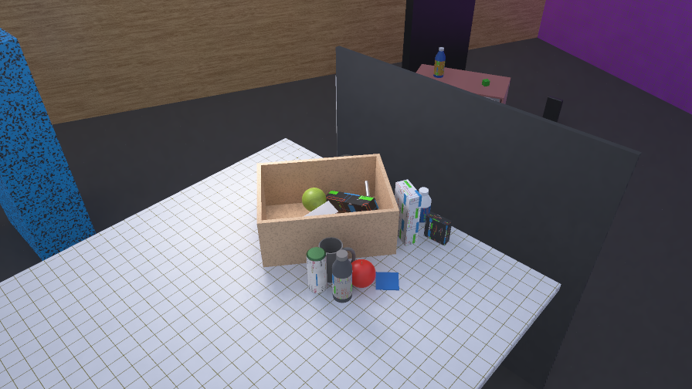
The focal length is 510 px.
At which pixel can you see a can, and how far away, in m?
[317, 269], 1.356 m

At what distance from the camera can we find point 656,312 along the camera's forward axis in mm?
2506

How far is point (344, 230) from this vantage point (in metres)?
1.454

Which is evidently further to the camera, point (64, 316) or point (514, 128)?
point (514, 128)

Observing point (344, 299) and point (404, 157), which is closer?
point (344, 299)

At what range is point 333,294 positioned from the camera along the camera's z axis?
139.5 cm

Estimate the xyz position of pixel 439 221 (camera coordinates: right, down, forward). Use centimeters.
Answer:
(28.3, 8.3, 153.3)

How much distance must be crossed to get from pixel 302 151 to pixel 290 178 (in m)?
0.350

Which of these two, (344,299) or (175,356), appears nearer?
(175,356)

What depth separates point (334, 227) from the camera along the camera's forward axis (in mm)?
1442

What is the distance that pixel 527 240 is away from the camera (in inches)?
73.17

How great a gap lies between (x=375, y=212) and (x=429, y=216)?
0.687ft

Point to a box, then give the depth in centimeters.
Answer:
(437, 228), 155.2 centimeters

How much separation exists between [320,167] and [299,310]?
1.633 ft

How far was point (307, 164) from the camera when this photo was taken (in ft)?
5.402

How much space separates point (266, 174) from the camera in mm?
1648

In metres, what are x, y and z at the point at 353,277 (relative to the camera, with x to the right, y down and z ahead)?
(0.020, 0.228, 1.395)

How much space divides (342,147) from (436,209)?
0.544m

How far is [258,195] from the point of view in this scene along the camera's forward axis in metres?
1.496
